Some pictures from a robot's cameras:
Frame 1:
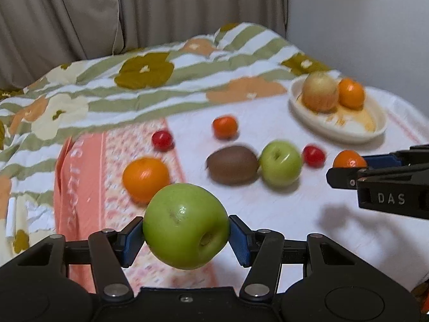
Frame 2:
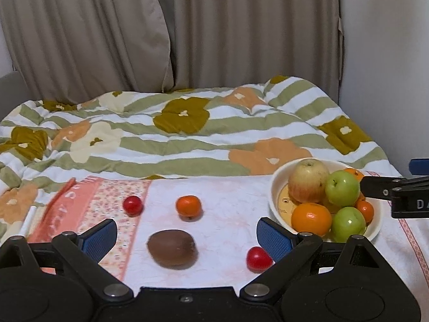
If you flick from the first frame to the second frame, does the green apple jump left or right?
Right.
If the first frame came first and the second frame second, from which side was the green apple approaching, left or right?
Left.
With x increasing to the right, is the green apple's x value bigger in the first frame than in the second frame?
No.
